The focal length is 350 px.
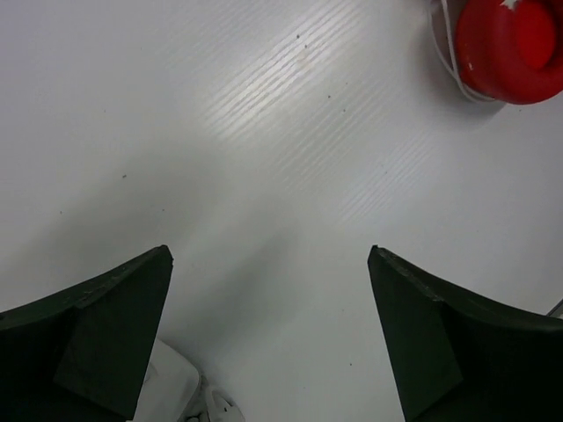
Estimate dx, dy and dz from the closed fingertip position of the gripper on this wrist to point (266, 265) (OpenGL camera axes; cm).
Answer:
(-0.7, -2.1, -10.6)

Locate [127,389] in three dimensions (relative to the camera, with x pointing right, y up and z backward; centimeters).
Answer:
(-5.0, -5.6, -10.8)

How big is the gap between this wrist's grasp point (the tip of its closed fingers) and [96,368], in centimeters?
7.6

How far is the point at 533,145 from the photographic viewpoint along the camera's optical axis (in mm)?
289

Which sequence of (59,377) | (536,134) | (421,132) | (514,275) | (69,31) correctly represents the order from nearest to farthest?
(59,377)
(69,31)
(421,132)
(536,134)
(514,275)

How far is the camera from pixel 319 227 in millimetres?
259

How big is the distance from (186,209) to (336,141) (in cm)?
11.6

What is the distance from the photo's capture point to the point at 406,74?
0.827ft

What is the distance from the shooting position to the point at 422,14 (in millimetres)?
246

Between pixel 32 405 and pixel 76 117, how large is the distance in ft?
0.613

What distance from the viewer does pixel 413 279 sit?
0.334 feet

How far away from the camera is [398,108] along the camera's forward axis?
0.839ft

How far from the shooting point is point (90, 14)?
0.660ft

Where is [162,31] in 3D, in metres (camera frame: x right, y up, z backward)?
(-0.076, 0.112, -0.211)

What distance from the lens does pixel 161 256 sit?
0.139 metres

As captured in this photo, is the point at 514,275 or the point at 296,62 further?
the point at 514,275

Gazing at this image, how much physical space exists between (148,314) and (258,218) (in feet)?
0.428

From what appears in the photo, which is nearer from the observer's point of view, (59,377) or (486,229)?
(59,377)

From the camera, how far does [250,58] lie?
0.742 ft

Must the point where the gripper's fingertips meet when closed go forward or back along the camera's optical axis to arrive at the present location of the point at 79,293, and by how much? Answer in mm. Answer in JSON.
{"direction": "back", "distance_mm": 56}

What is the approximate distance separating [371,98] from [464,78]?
0.223 feet

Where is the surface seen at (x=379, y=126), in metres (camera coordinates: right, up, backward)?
(0.070, 0.063, -0.255)

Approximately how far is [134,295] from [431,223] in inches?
9.41

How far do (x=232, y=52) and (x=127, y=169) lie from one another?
10.2cm

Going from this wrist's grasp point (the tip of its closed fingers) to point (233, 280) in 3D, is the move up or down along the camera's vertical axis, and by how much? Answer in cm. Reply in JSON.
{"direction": "down", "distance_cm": 3.2}

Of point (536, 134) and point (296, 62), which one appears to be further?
point (536, 134)

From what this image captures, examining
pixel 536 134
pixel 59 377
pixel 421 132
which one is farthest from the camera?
pixel 536 134
